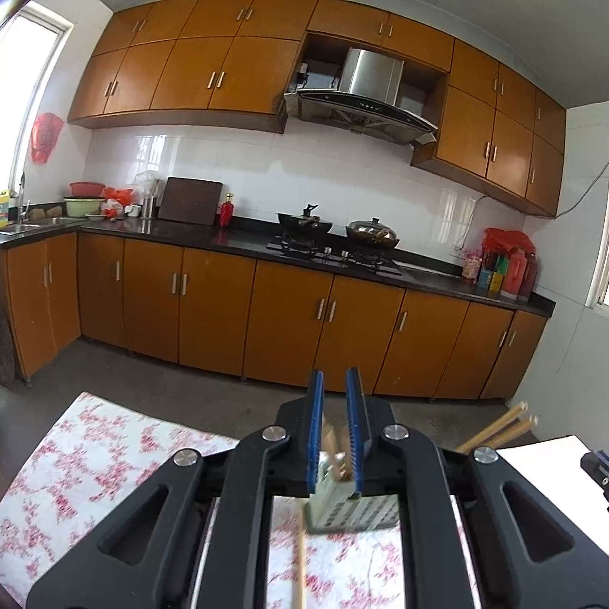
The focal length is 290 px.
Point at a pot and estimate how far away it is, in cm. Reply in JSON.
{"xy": [365, 233], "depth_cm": 149.7}
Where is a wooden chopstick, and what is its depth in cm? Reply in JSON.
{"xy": [511, 415], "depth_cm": 21.2}
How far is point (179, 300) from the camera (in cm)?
129.4
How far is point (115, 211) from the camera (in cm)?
142.1
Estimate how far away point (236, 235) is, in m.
1.51
